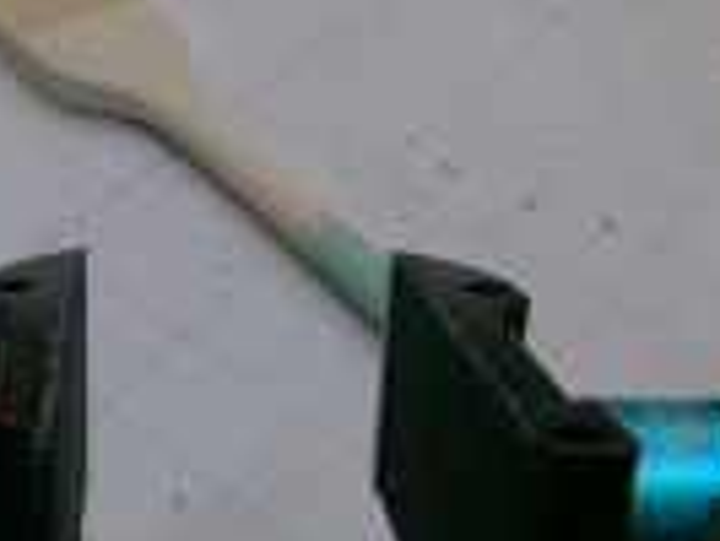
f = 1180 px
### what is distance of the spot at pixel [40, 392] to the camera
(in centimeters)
7.6 centimeters

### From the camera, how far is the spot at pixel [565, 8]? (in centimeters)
28.5 centimeters

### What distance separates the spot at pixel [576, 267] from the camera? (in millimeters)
217 millimeters

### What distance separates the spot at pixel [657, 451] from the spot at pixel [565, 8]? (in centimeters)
21.5 centimeters

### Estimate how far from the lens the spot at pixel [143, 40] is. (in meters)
0.232 meters

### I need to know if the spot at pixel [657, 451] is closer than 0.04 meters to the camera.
No

